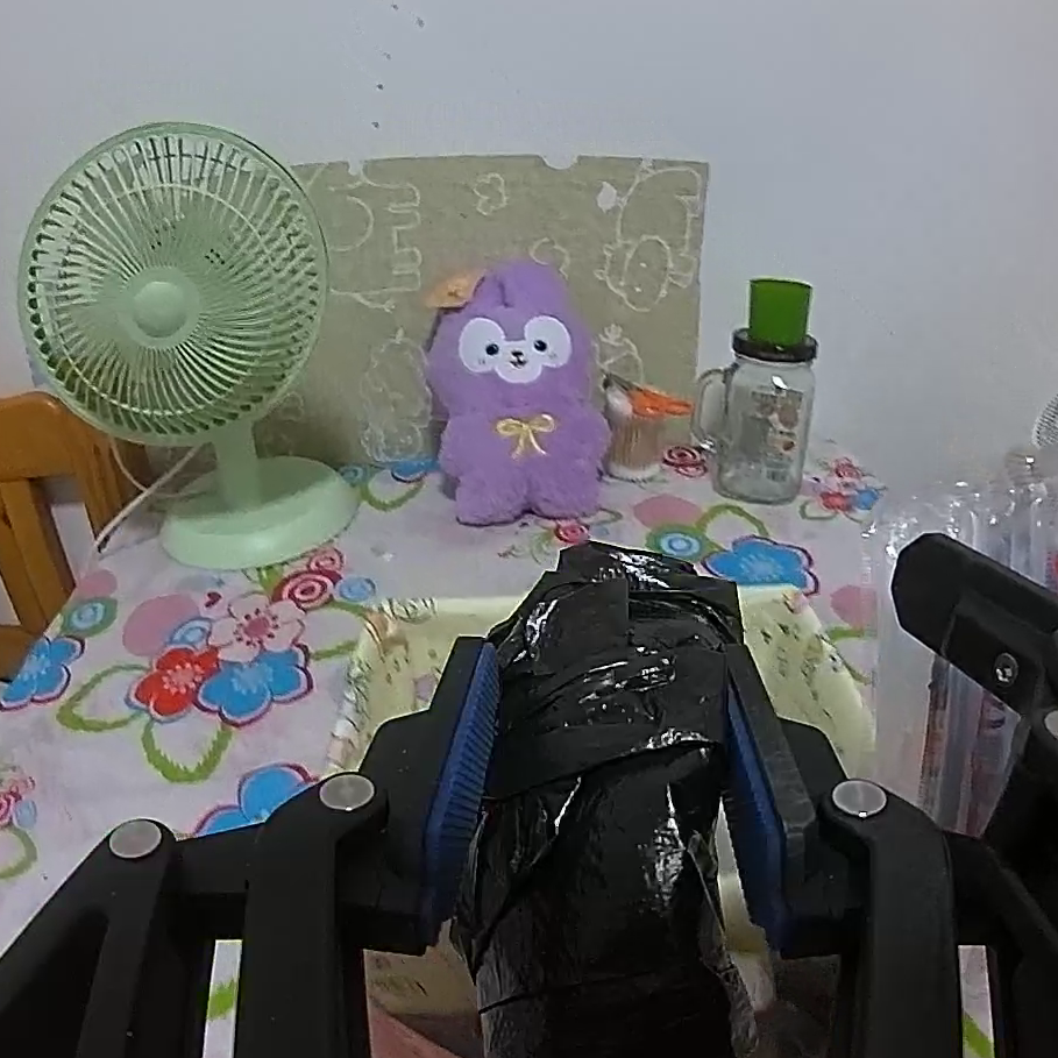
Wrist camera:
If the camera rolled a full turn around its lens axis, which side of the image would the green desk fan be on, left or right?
left
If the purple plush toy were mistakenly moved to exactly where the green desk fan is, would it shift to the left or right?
left
